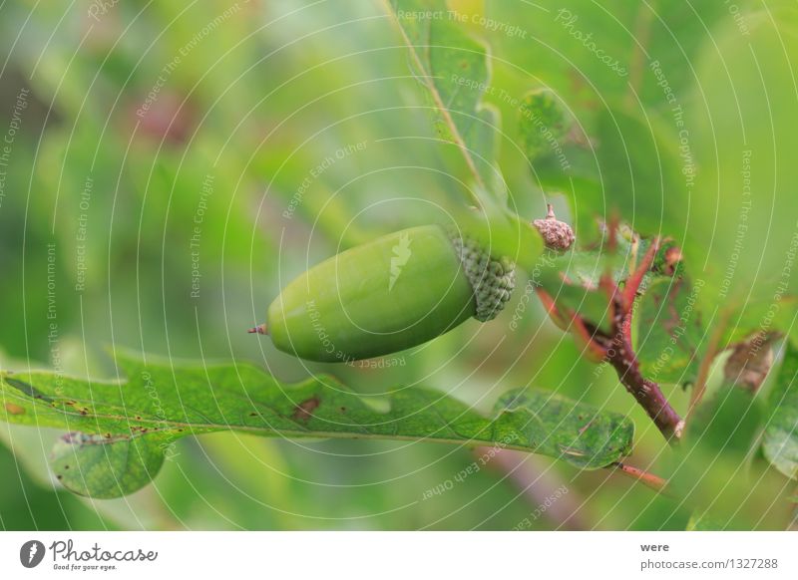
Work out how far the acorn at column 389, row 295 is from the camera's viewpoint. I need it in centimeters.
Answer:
14.8
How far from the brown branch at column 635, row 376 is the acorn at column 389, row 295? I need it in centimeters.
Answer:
3.5
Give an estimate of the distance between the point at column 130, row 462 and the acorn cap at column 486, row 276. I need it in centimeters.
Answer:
5.2
